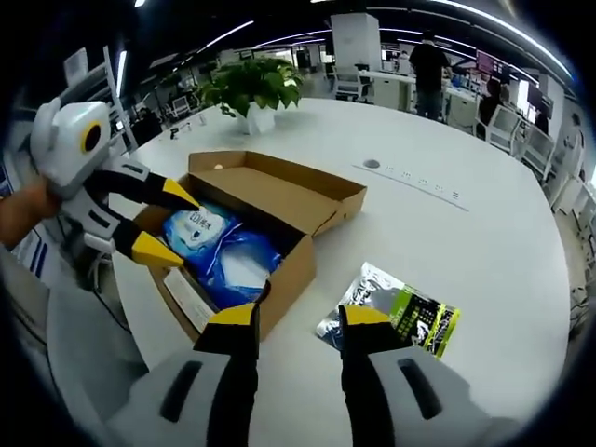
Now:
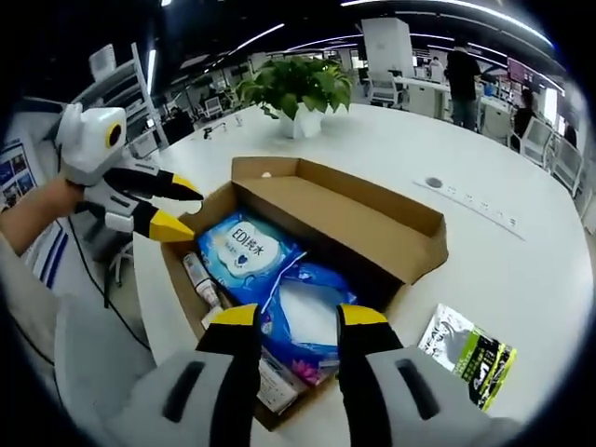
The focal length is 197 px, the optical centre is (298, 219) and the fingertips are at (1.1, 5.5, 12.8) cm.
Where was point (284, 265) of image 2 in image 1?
[224, 233]
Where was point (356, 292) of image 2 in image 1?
[274, 247]
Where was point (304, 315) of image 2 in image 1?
[235, 267]
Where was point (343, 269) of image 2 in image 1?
[266, 231]
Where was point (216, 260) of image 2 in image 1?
[177, 238]
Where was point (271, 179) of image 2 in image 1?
[222, 170]
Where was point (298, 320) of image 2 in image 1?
[231, 271]
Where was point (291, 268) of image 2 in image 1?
[229, 235]
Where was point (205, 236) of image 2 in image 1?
[169, 220]
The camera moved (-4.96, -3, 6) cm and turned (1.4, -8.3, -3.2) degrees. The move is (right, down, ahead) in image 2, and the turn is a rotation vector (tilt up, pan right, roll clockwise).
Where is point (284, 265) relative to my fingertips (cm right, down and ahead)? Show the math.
Same point in image 1: (224, 233)
Lens distortion: small
Without the rotation = (224, 233) rotated by (-1.4, 8.3, 3.2) degrees = (254, 234)
Disparity in y = 234 − 265 = -31 px
Pixels from centre = 234 − 219 = 15 px
Depth = (focal length × move down − pixels from centre × move ahead) / disparity = (197 × (-3) − 15 × 6) / (-31) = (-591 − 90) / (-31) = -681 / (-31) = 22.0 cm
Right of the camera ≈ -1.6 cm
Down from the camera ≈ 5.3 cm
Offset = (right, down, depth) − fingertips = (-1.6, 5.3, 22.0) − (1.1, 5.5, 12.8) = (-2.7, -0.2, 9.2) cm
Is that point where the fingertips would close? no
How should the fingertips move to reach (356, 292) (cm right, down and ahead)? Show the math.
Same point in image 1: (274, 247)
Lens distortion: too large to triangulate
Depth by eye ≈ 17.3 cm
Right of the camera ≈ 5.5 cm
Down from the camera ≈ 7.0 cm
Offset = (right, down, depth) − fingertips = (5.5, 7.0, 17.3) − (1.1, 5.5, 12.8) = (4.4, 1.5, 4.5) cm
Is that point where the fingertips would close? no
